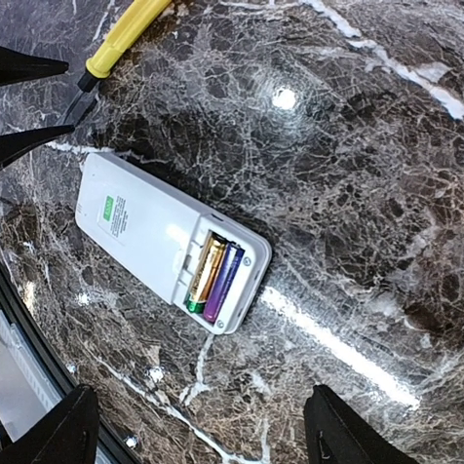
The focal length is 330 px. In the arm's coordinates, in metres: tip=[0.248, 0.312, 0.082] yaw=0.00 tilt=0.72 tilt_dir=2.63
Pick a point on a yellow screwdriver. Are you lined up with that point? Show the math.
Yellow screwdriver: pixel (143, 12)
Spot straight below the gripper: (295, 329)
Offset right in the picture ≈ -0.086 m
Offset up in the picture ≈ 0.176 m
Picture right, in the arm's axes = (cos(yaw), sin(yaw)) = (cos(0.00), sin(0.00)) = (1.000, 0.000)
Picture up, in the arm's axes = (-sin(yaw), cos(yaw)) = (0.000, 1.000)
Move = offset right × picture right + offset up × picture up = -0.086 × (1.000, 0.000) + 0.176 × (0.000, 1.000) = (-0.086, 0.176) m
Target = tip + move = (0.248, 0.312) + (-0.086, 0.176) = (0.162, 0.488) m
Distance to move = √((-0.086)² + 0.176²) = 0.196 m
Lined up (within 0.02 m)? 0.196 ≥ 0.02, so no
